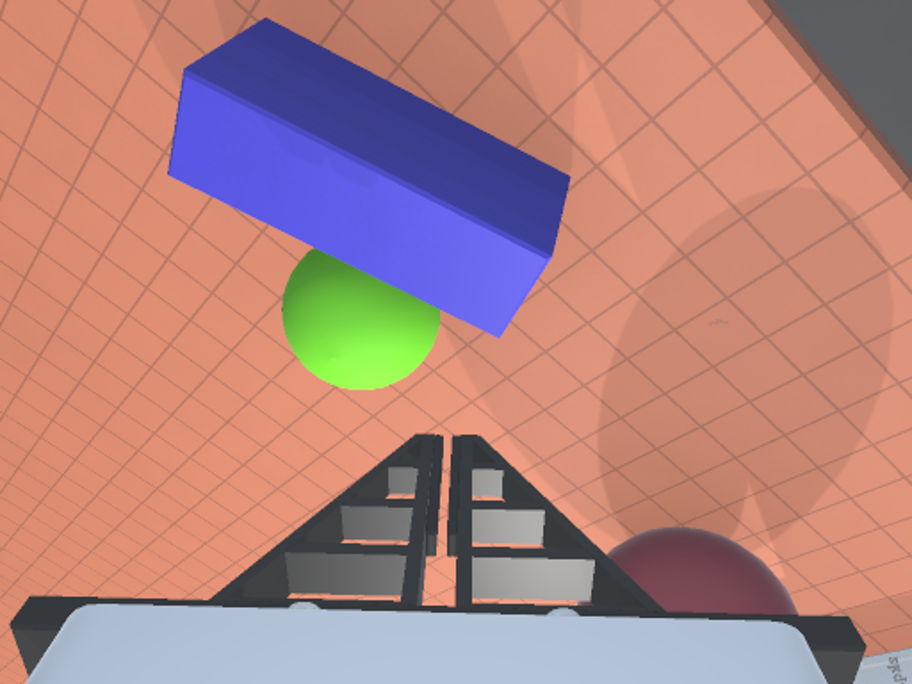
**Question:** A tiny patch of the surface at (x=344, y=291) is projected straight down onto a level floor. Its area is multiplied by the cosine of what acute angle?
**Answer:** 50°.

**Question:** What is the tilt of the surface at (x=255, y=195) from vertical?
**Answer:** 90°.

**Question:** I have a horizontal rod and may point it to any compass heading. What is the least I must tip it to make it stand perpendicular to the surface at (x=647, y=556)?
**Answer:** 13°.

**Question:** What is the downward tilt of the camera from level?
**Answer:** 49°.

